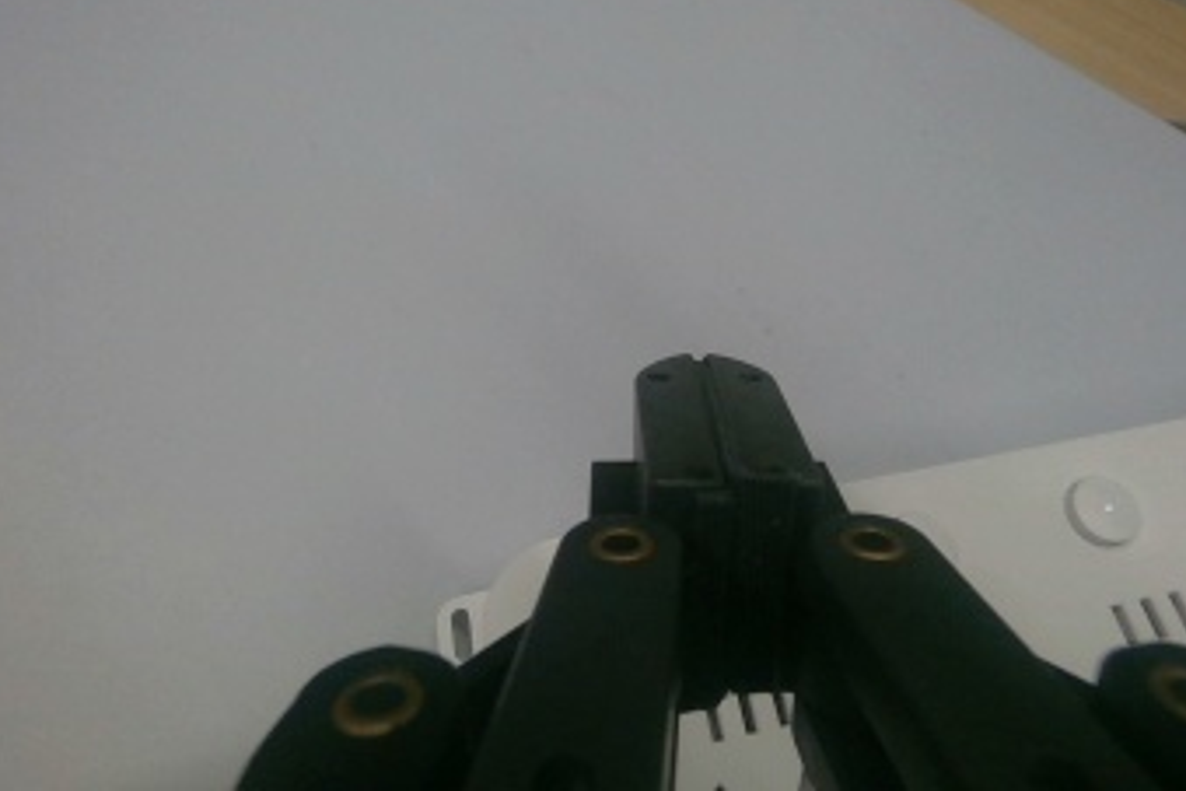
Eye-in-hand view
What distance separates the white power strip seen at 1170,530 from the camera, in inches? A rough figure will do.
The white power strip seen at 1170,530 lies at roughly 6 inches from the camera.
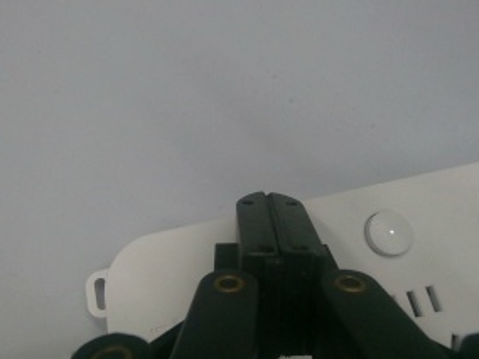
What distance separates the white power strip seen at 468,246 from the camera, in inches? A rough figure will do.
The white power strip seen at 468,246 lies at roughly 5 inches from the camera.
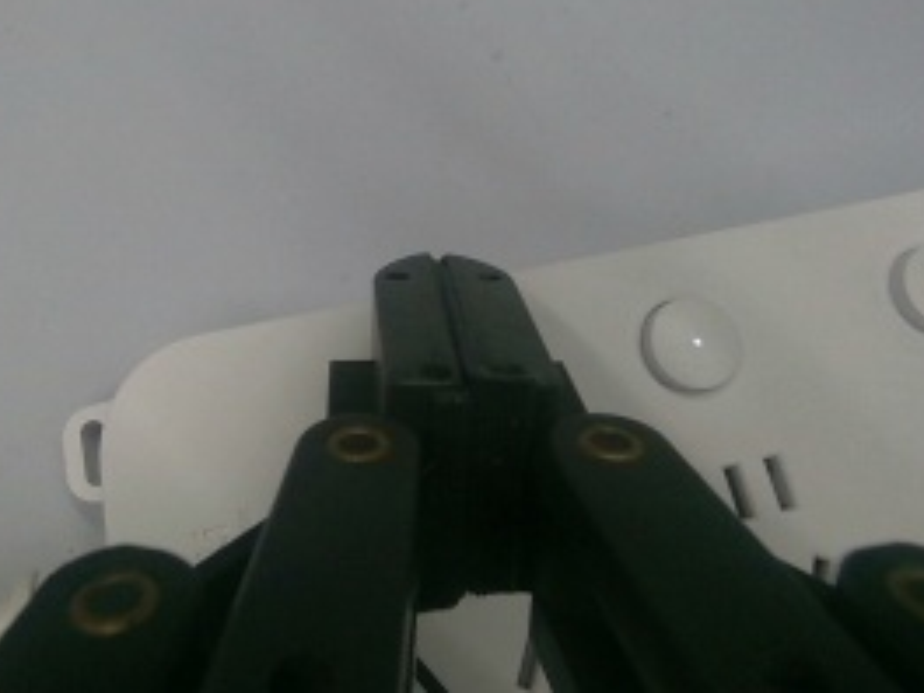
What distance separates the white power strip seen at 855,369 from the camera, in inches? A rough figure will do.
The white power strip seen at 855,369 lies at roughly 4 inches from the camera.
